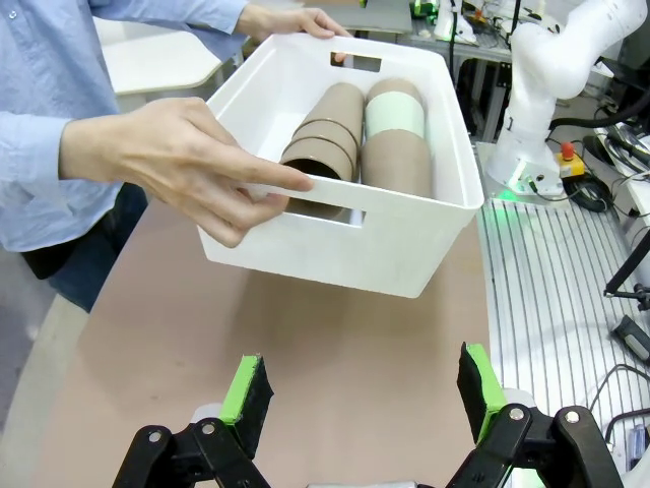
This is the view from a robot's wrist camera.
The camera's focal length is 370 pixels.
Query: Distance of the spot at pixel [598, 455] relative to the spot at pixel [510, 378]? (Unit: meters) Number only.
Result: 0.583
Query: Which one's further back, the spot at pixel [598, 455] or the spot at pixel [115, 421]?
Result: spot at pixel [115, 421]
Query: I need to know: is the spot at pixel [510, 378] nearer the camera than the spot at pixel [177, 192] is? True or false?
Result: False
